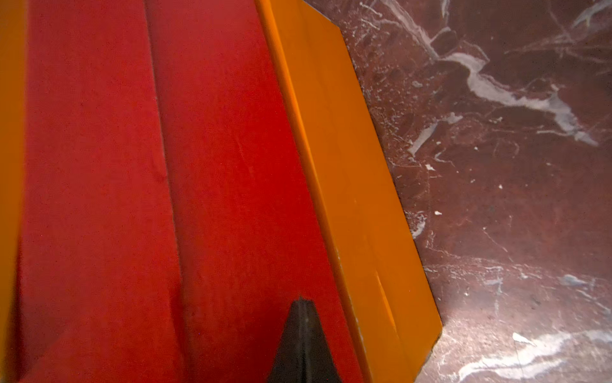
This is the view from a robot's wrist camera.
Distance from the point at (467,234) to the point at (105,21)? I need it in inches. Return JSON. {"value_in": 10.4}
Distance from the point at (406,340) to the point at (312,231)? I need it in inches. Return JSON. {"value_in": 4.3}
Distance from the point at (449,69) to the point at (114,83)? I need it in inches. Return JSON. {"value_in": 9.4}
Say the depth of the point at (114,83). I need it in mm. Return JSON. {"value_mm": 81}
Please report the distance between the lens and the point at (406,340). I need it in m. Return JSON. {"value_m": 0.160}
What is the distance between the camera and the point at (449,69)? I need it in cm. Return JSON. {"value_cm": 19.2}
